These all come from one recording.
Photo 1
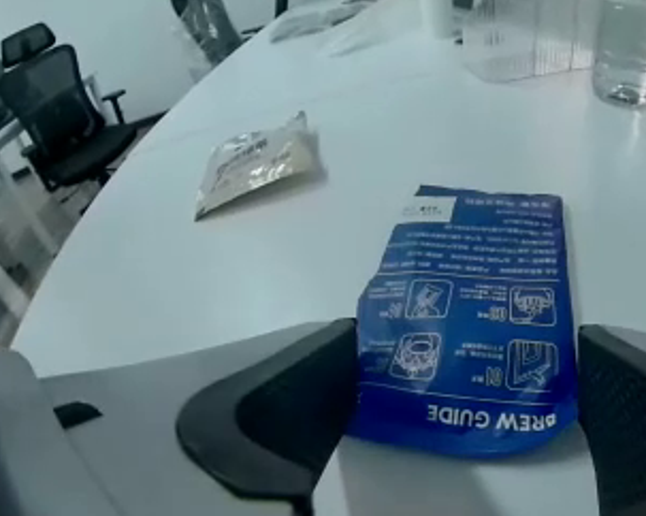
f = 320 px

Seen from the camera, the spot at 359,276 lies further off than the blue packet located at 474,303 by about 41 millimetres.
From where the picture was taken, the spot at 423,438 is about 93 millimetres away.
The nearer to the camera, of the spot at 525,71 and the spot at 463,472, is the spot at 463,472.
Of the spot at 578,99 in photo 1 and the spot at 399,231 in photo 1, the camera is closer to the spot at 399,231 in photo 1.
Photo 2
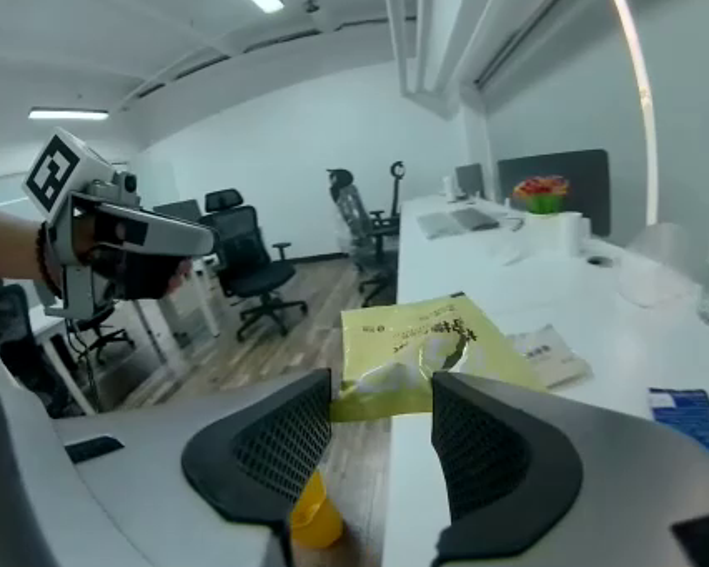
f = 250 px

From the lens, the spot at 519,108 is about 1196 millimetres away.
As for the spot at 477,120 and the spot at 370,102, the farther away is the spot at 370,102.
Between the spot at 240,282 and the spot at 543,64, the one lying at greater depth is the spot at 240,282.
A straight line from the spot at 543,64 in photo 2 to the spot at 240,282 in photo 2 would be 2435 millimetres long.
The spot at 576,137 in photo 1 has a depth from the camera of 157 millimetres.
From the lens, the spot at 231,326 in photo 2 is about 2287 millimetres away.
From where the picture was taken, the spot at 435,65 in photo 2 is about 1880 millimetres away.
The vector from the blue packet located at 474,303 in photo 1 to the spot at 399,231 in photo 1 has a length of 53 millimetres.
